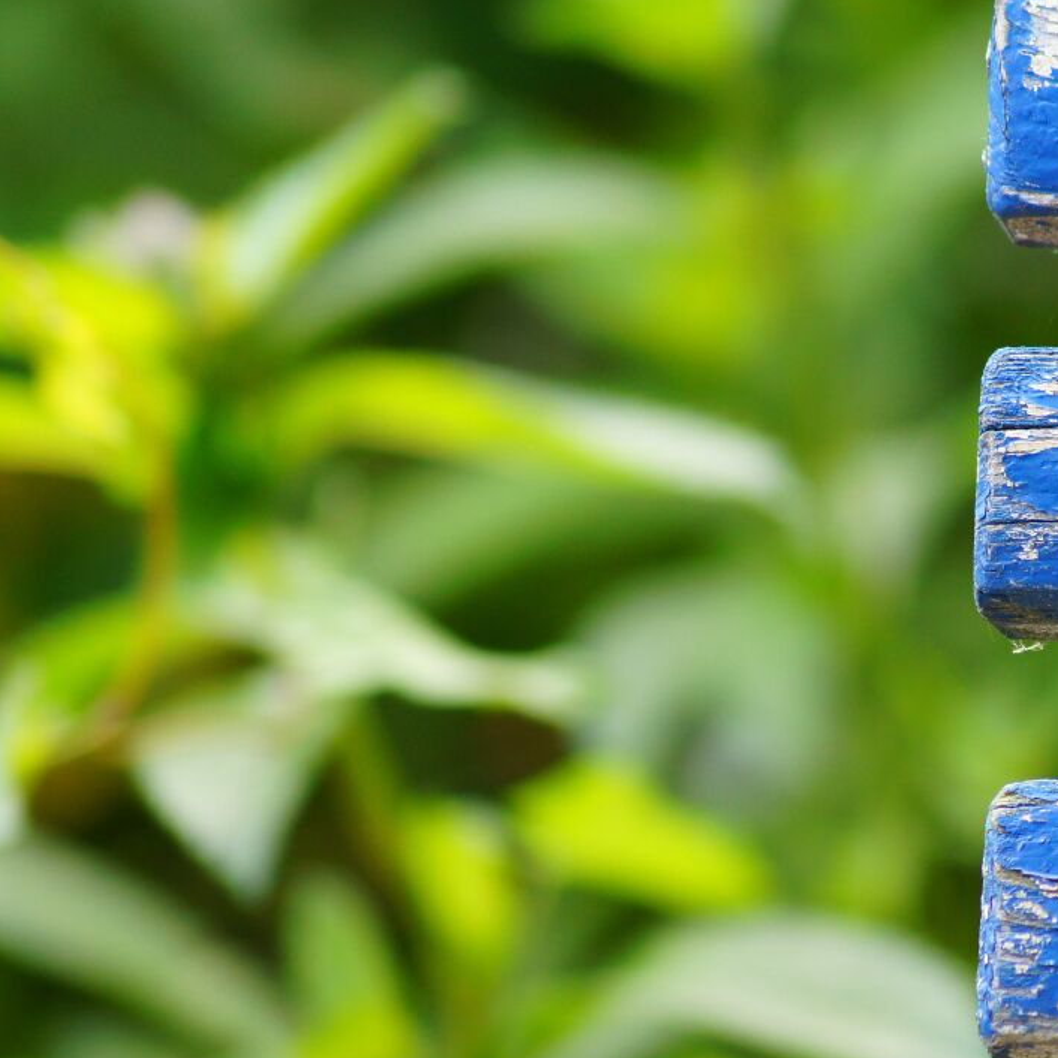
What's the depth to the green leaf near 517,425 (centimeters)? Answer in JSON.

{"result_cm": 62.4}

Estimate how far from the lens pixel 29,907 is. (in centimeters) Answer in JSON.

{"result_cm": 75.4}

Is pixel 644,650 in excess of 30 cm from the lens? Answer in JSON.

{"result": true}

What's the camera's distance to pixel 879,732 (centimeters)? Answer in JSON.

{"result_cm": 80.2}

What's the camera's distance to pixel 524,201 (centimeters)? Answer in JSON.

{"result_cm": 78.5}

